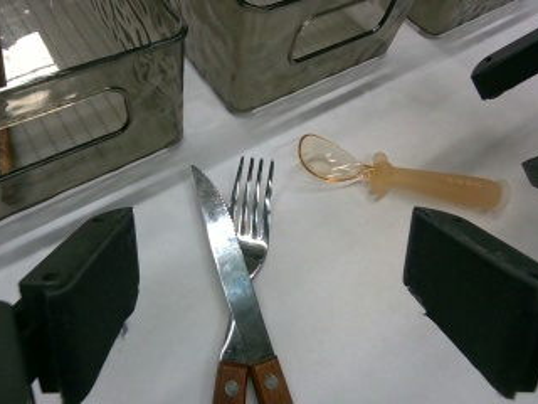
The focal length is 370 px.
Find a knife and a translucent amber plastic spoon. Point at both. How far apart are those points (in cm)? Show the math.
Knife: at (249, 332), depth ~ 16.6 cm
Translucent amber plastic spoon: at (474, 192), depth ~ 21.3 cm
Difference in the image plane ~ 14.9 cm
Depth difference = 21.3 - 16.6 = 4.7 cm
Total distance = sqrt(difference in the image plane**2 + depth difference**2) = sqrt(14.9**2 + 4.7**2) = 15.6 cm
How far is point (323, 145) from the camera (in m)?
0.236
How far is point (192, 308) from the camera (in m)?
0.176
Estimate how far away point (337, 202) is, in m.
0.215
